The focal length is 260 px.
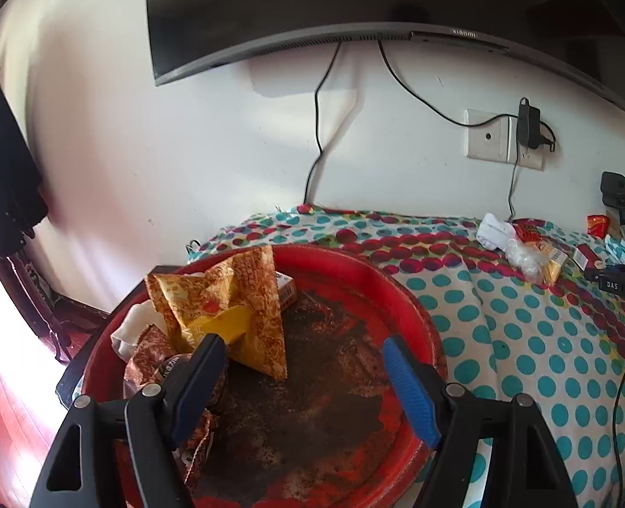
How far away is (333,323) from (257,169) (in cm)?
34.4

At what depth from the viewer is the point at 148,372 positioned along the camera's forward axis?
0.14 meters

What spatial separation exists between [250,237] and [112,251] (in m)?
0.67

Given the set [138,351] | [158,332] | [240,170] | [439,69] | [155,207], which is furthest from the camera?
[155,207]

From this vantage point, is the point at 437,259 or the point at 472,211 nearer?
the point at 437,259

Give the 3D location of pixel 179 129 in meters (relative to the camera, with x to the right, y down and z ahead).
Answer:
(-0.276, -0.265, 0.460)

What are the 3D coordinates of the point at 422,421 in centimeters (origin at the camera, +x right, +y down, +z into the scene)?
(3.6, 5.3, 6.6)

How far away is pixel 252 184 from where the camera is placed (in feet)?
1.63

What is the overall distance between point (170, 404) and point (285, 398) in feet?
0.48

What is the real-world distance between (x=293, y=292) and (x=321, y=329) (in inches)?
2.17

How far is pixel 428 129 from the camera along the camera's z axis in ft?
1.21

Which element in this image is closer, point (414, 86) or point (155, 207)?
point (414, 86)

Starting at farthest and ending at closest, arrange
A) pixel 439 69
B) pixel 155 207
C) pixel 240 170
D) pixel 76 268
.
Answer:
pixel 76 268 > pixel 155 207 > pixel 240 170 > pixel 439 69

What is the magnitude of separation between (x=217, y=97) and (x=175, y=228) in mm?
346

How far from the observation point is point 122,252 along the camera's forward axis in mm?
722

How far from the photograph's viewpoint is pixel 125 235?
2.202 ft

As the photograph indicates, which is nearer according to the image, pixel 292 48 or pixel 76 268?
pixel 292 48

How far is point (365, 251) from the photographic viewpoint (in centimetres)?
36.4

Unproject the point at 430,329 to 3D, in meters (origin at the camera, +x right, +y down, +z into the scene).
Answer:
(0.094, 0.059, 0.188)

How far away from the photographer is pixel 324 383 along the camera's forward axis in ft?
0.65

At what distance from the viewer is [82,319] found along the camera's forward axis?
107.9 cm

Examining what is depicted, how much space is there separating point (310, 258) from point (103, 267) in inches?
38.38

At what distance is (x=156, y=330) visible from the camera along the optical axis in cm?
19.1
